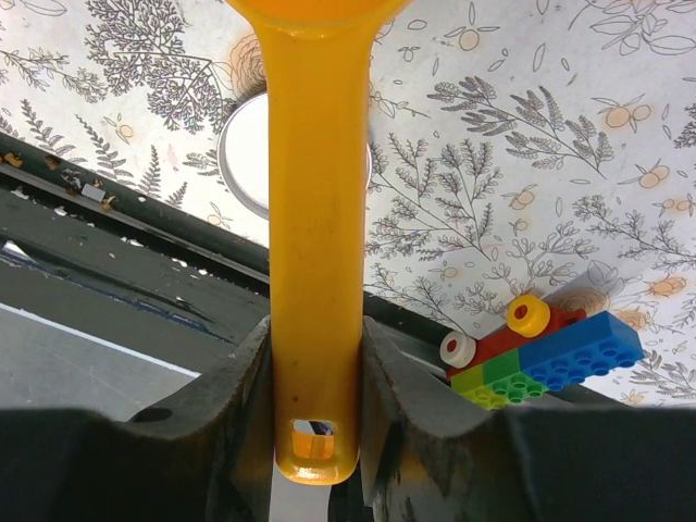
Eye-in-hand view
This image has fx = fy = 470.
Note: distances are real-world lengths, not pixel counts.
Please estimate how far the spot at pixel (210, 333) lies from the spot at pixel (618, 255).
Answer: roughly 29.5 cm
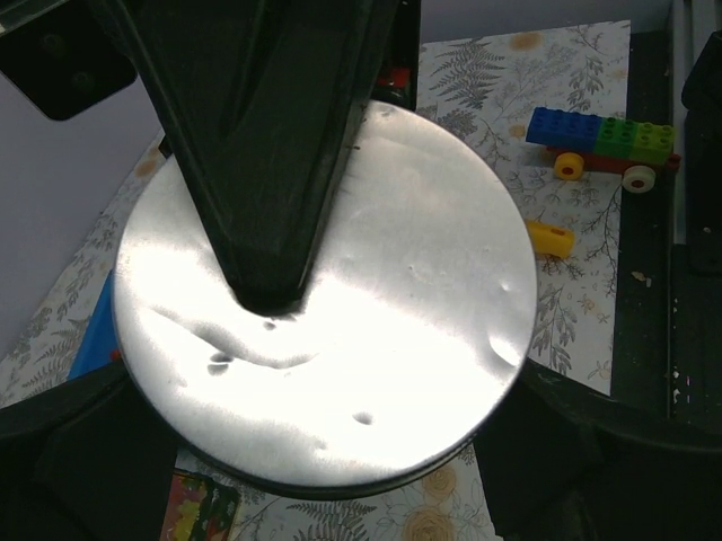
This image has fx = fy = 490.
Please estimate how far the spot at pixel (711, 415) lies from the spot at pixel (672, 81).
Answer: roughly 37.7 cm
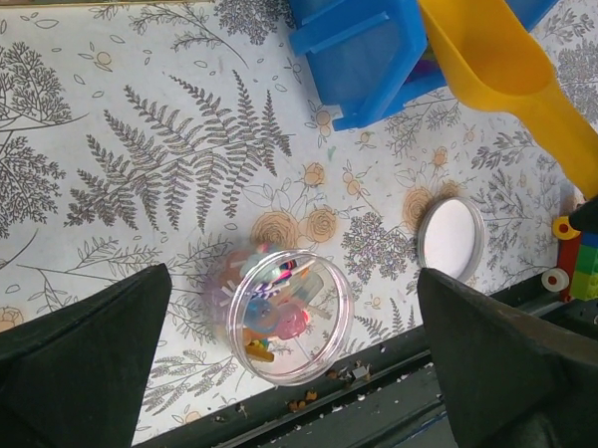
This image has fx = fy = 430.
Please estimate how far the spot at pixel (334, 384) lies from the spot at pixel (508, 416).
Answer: roughly 31.1 cm
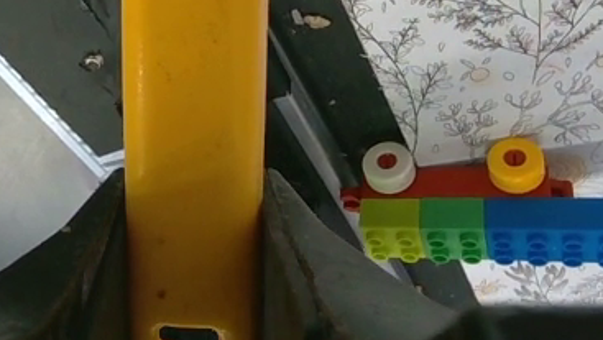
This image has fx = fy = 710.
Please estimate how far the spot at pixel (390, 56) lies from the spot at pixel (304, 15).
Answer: roughly 4.4 cm
